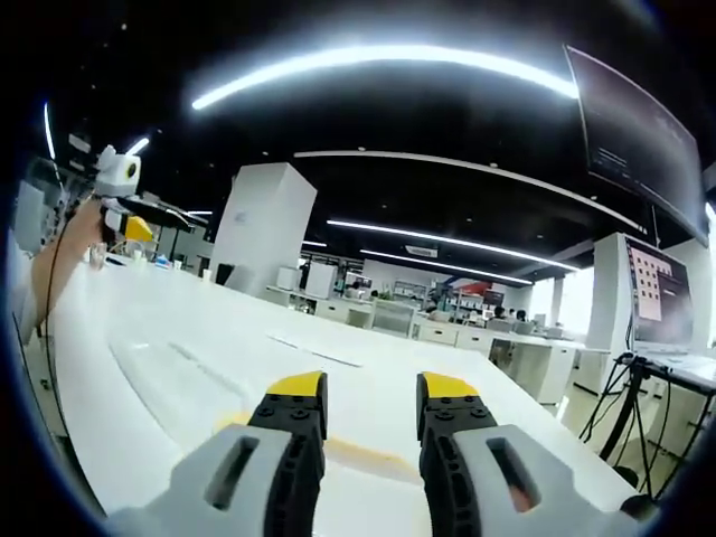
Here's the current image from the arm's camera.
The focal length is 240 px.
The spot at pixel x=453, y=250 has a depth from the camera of four hundred eighty-eight centimetres.
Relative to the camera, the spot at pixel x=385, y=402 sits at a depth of thirty-seven centimetres.
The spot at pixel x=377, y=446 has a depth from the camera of twenty-three centimetres.
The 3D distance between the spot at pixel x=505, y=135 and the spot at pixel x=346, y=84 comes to one hundred sixty-four centimetres.
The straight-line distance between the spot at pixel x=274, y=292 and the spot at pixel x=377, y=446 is three hundred nine centimetres.
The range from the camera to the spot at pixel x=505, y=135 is one hundred eighty-three centimetres.
